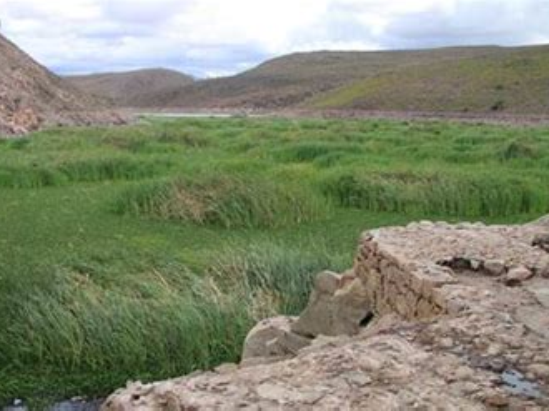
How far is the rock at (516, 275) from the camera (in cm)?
708.4
